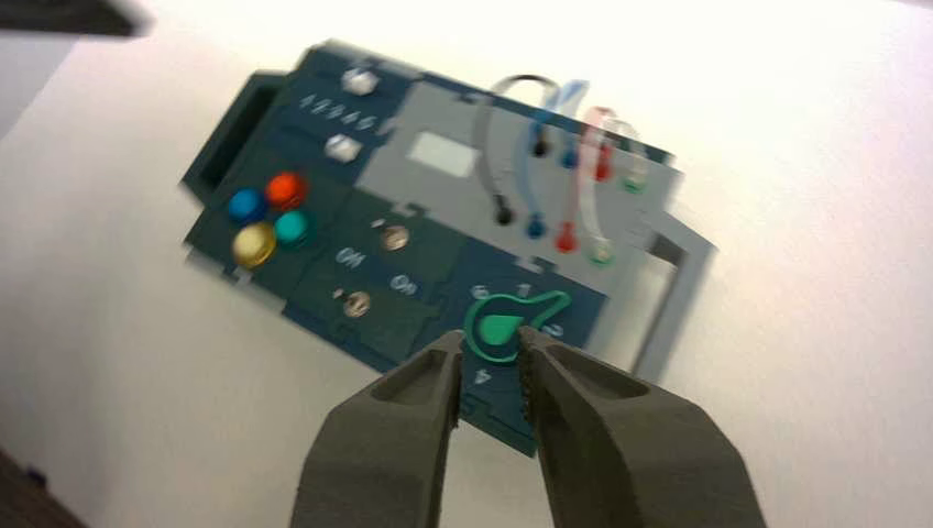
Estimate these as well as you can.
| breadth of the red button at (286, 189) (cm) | 3 |
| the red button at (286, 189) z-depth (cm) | 35 |
